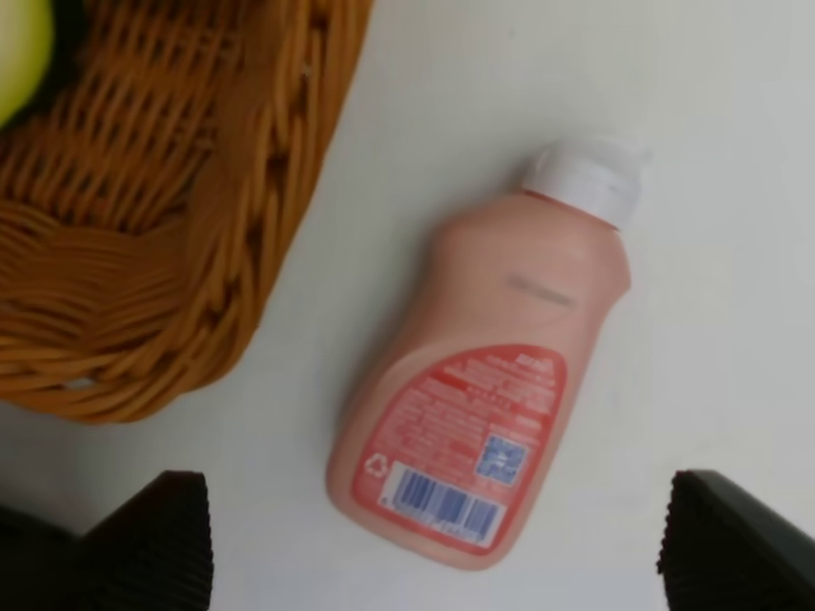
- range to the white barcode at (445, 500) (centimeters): 18.3
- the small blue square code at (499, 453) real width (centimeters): 1.0
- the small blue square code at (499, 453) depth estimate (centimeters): 18.2
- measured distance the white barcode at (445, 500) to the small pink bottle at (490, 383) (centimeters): 3.0
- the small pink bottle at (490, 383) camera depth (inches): 7.1
